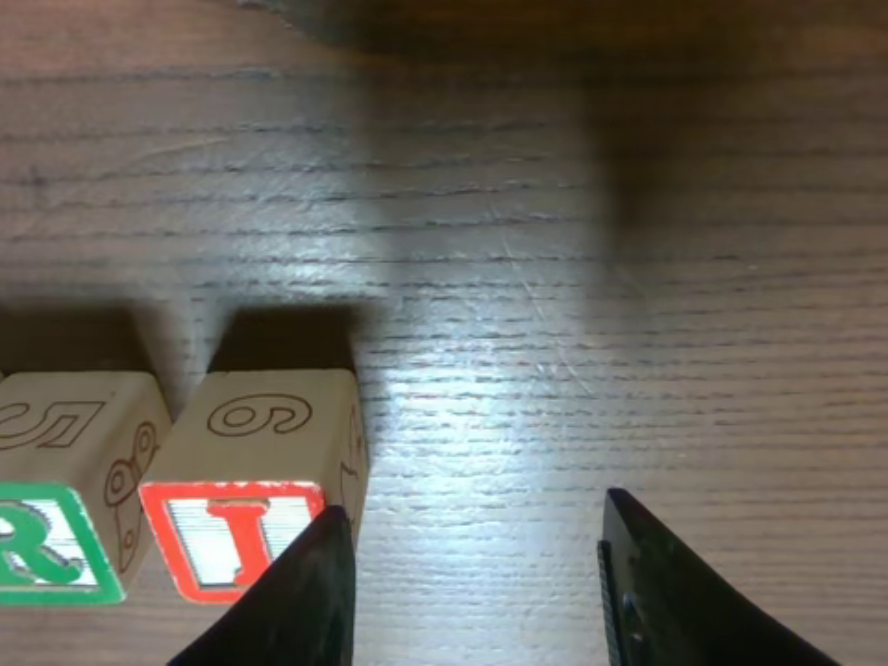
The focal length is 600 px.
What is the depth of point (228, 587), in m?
0.103
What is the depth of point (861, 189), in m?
0.098
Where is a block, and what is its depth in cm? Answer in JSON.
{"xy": [15, 500], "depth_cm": 9.4}
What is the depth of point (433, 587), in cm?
15.0
